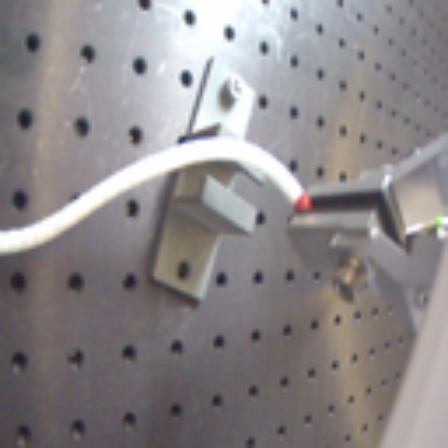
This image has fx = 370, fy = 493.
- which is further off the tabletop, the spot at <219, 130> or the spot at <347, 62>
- The spot at <219, 130>
